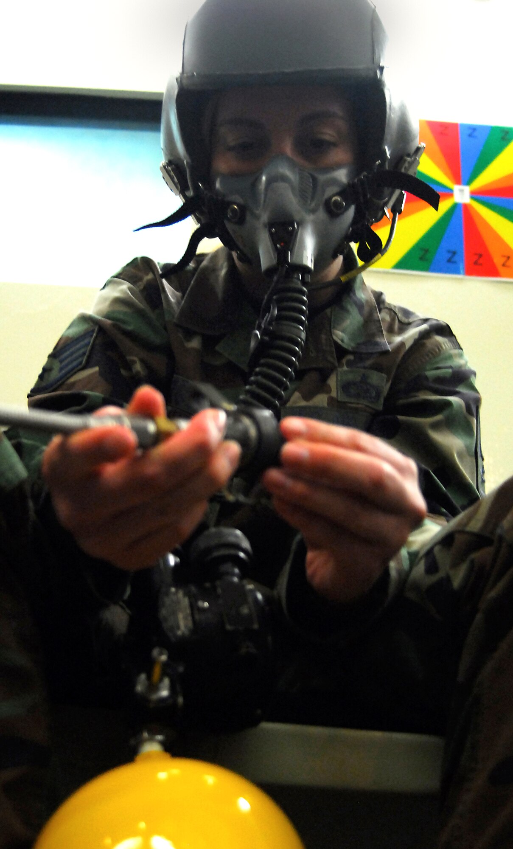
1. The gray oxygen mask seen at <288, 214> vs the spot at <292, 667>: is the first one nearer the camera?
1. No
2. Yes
1
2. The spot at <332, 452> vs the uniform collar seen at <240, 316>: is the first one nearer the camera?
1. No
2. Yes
2
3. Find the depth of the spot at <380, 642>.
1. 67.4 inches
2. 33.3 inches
2
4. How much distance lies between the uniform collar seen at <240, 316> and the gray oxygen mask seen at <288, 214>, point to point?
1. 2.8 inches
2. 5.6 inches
2
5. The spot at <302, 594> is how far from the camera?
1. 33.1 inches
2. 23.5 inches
1
